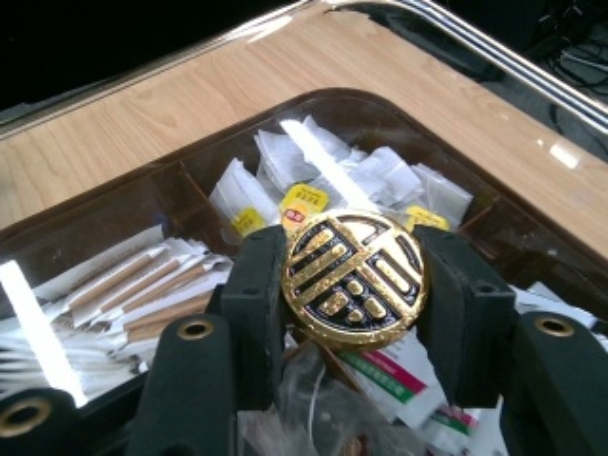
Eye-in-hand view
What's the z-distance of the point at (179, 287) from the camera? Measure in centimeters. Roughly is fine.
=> 21
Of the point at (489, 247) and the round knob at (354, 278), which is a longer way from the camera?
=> point at (489, 247)
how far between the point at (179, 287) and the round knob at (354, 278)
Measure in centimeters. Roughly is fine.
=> 14
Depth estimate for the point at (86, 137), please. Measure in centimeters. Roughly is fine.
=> 33
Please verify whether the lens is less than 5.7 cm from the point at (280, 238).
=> no
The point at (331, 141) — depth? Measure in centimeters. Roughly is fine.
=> 27
